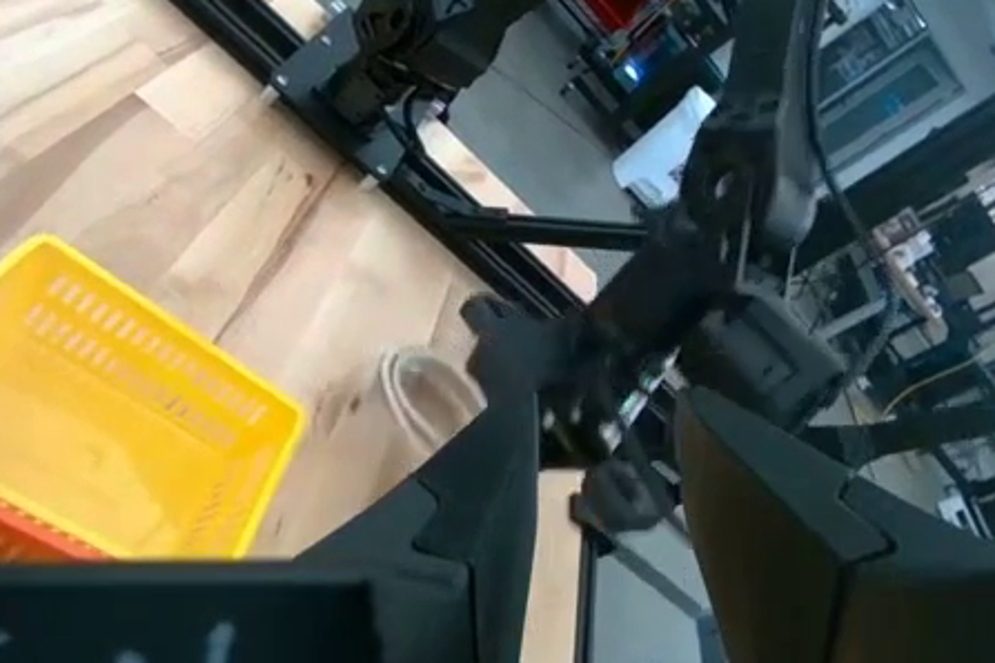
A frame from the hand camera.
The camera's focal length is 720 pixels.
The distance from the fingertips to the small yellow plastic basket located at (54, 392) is 13.7 in.
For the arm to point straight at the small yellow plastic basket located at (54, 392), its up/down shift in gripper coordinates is 4.2 in down.
